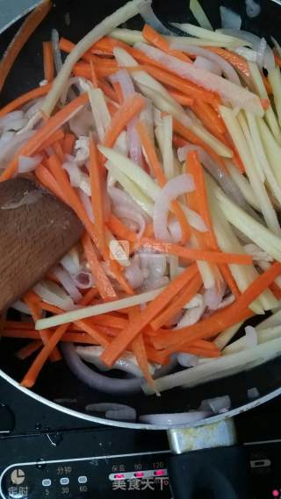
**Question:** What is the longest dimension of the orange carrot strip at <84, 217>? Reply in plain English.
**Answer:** 103 millimetres or so.

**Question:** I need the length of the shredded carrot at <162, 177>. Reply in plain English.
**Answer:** 83 millimetres or so.

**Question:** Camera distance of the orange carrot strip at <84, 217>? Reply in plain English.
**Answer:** About 568 millimetres from the camera.

